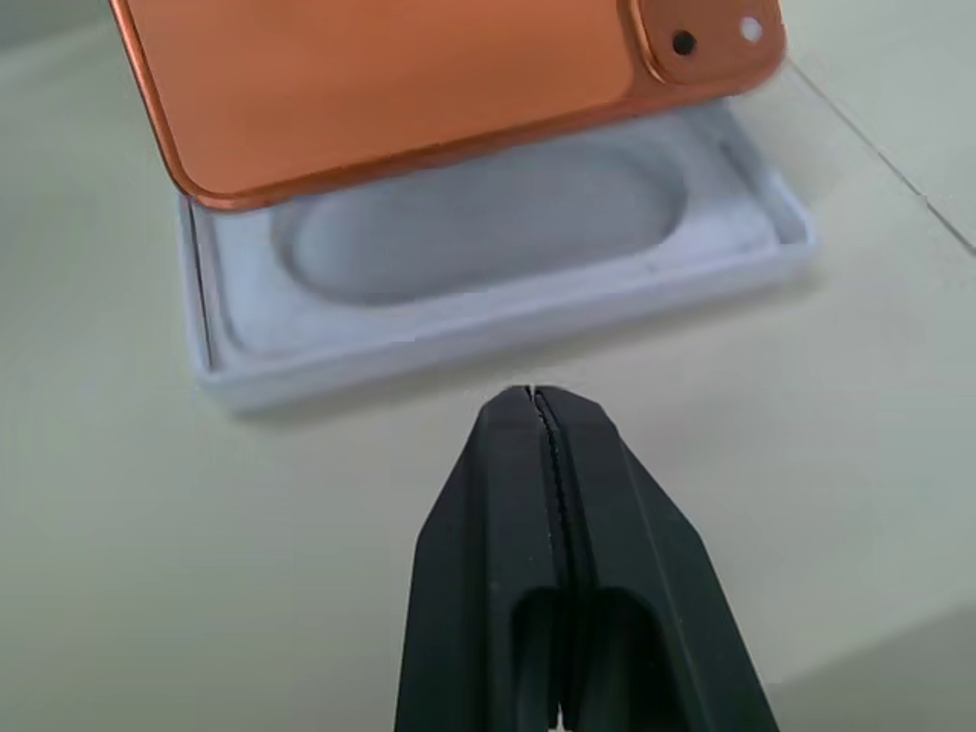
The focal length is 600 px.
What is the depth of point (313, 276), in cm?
19.4
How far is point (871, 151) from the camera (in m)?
0.247
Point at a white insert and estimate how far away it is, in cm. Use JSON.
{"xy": [557, 237], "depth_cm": 20.9}
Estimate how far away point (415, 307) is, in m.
0.190
